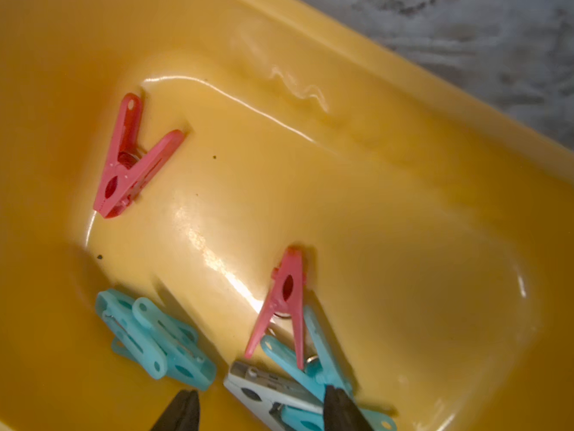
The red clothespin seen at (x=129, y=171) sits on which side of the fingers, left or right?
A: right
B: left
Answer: B
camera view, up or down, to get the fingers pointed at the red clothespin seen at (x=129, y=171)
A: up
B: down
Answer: A
